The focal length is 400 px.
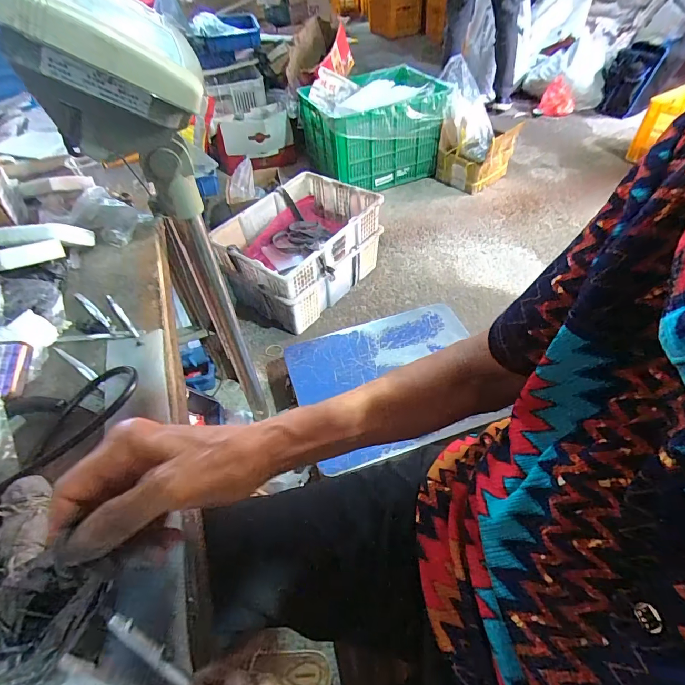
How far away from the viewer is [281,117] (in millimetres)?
2408

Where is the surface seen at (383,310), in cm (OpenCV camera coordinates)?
(14.5, -11.5, 141.1)

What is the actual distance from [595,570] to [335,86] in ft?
8.849

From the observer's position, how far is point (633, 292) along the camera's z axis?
0.628 ft

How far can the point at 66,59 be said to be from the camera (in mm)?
325

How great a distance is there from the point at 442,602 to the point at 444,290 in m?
1.263

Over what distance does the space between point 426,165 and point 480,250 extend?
687 millimetres

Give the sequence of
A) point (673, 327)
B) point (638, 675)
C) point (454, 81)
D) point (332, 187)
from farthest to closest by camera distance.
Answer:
point (454, 81), point (332, 187), point (638, 675), point (673, 327)

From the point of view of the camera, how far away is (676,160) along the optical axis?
0.564ft

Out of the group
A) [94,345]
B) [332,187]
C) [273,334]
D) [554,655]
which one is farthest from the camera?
[332,187]

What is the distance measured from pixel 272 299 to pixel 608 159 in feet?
6.425

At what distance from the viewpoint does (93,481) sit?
205mm

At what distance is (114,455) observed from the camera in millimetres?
207

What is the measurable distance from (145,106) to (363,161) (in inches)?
67.11

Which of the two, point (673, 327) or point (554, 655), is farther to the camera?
point (554, 655)

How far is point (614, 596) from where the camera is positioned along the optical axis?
198 mm

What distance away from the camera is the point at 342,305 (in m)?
1.425

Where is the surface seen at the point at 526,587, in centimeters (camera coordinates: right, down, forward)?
(10.4, 13.9, 22.4)

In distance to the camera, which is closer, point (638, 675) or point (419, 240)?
point (638, 675)

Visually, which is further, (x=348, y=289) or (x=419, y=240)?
(x=419, y=240)

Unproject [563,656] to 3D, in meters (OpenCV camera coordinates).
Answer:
(0.115, 0.163, 0.205)

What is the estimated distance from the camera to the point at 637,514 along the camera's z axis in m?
0.185

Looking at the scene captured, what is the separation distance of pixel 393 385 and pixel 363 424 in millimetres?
38
